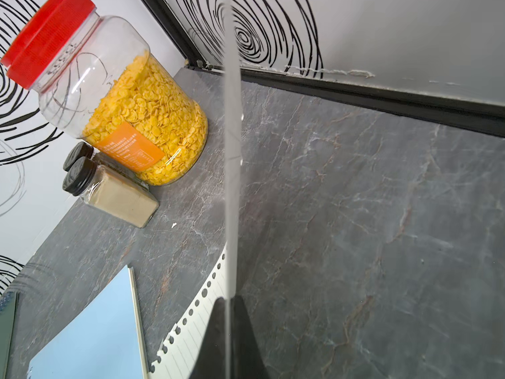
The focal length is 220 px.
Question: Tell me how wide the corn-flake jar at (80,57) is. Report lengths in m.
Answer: I'd estimate 0.124 metres.

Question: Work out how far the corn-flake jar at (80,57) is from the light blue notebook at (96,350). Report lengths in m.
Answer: The distance is about 0.294 metres.

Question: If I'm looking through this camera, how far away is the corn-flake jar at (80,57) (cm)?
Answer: 20.9 centimetres or so.

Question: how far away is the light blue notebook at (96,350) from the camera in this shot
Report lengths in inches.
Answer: It's about 10.1 inches away.

